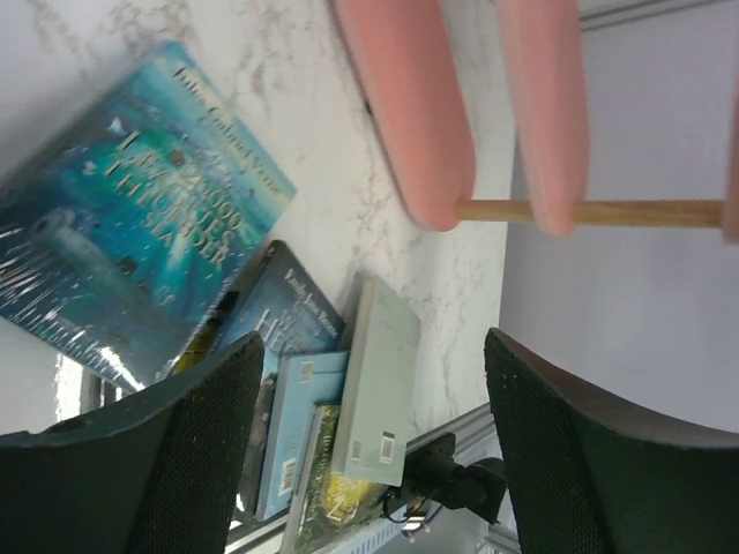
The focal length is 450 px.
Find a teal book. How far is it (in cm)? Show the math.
Position in the image: (127, 208)
Opposite edges: (25, 330), (250, 132)
Apparent size = √((250 − 25)² + (330 − 132)²) = 300 px
Real size ≈ 21.4 cm
Depth = focal length × real size ÷ apparent size = 450 × 21.4 ÷ 300 = 32.1 cm
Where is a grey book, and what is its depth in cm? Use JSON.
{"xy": [379, 392], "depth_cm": 50.5}
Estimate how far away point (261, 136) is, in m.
0.42
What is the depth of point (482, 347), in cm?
84.6
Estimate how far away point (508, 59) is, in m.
0.39
